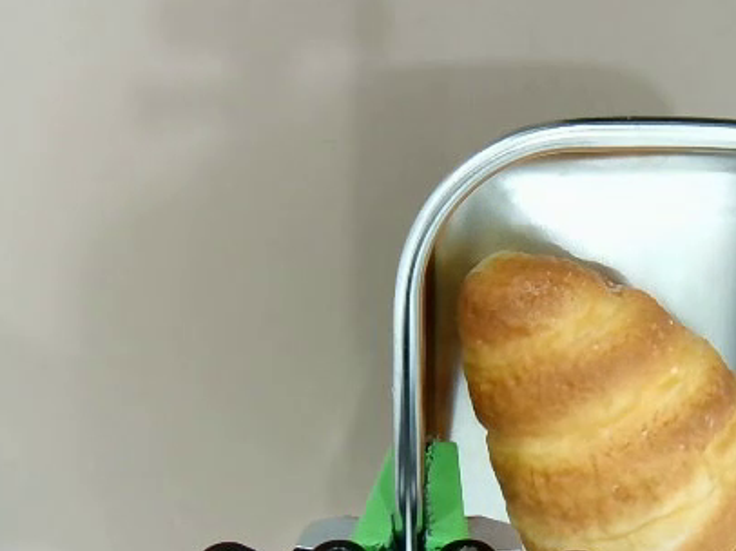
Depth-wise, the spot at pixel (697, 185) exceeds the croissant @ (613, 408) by 28 millimetres.
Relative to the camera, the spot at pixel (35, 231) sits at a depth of 244 millimetres.
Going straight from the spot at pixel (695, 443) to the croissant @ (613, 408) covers 23 millimetres.
